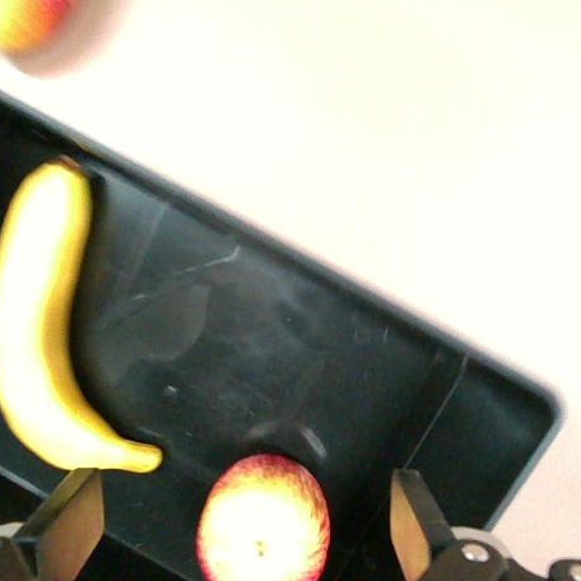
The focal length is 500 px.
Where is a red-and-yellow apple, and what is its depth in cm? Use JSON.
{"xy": [263, 528], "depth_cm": 24.2}
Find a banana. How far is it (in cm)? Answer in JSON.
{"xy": [38, 345], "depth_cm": 28.1}
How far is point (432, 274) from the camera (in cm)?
28.3
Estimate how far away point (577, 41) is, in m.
0.261
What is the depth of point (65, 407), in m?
0.286
